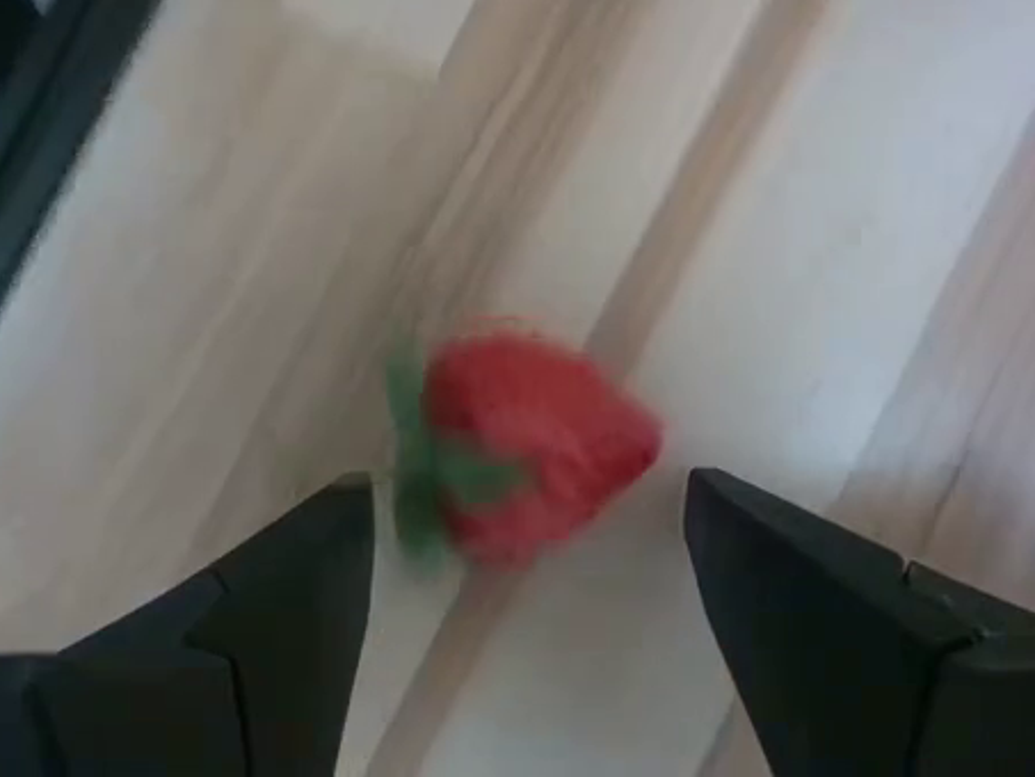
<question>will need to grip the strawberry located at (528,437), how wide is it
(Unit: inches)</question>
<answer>roughly 1.6 inches</answer>
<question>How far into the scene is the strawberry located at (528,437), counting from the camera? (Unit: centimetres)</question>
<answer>It's 10.4 centimetres away.</answer>
